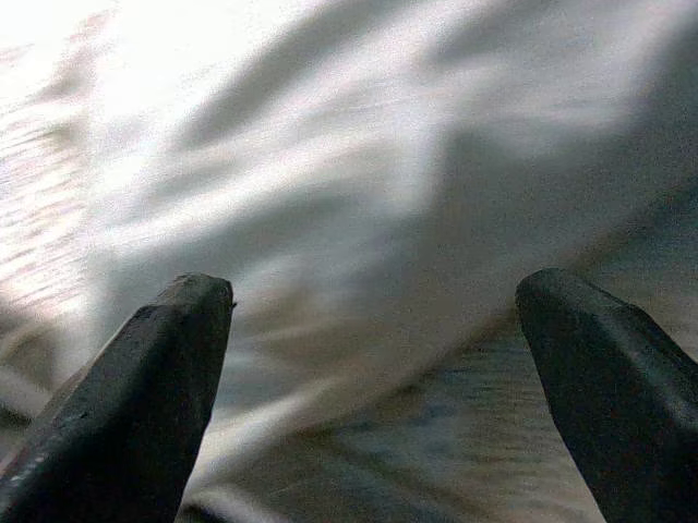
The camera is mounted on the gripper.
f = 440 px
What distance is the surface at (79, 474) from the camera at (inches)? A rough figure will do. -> 2 inches
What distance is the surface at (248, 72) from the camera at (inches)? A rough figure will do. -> 5 inches
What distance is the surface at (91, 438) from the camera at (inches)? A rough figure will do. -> 2 inches
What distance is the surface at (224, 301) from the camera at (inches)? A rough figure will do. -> 4 inches
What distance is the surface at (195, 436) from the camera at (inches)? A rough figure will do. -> 3 inches
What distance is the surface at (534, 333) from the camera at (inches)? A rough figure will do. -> 4 inches
